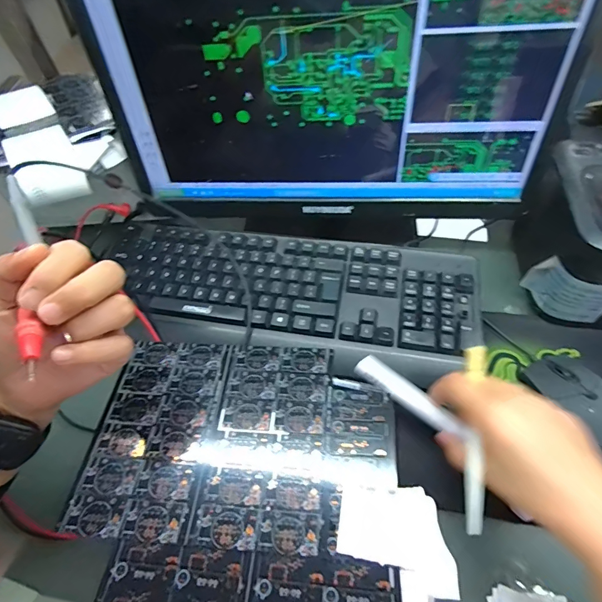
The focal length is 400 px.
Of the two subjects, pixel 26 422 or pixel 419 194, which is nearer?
pixel 26 422

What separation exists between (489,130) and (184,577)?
43.2 cm

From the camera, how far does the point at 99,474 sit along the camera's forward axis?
264mm

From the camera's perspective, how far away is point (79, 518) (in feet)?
0.810

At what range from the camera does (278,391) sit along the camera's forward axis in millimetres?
298

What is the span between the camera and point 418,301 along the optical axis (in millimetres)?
420

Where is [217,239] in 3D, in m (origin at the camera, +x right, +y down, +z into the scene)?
(-0.101, -0.074, 0.481)

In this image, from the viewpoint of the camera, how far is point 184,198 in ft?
1.537

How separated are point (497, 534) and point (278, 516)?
0.661 feet

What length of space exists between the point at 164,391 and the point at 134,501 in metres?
0.077

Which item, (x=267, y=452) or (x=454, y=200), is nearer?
(x=267, y=452)

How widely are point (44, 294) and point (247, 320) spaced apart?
22.7 centimetres

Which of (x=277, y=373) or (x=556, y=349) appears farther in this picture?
(x=556, y=349)

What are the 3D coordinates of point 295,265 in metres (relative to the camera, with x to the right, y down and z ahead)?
(-0.006, -0.040, 0.452)

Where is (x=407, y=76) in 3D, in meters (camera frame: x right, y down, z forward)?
(0.094, -0.199, 0.352)

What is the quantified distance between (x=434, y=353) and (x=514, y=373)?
0.287 ft

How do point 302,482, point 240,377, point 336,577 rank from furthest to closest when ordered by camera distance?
point 240,377 → point 302,482 → point 336,577

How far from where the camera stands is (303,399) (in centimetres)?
29.2

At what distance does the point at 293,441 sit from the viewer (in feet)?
0.896

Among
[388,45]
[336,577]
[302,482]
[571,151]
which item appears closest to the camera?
[336,577]

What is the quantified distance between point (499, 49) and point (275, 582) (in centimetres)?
42.3

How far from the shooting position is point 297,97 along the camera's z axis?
37.7 cm

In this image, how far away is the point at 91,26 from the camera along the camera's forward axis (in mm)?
345
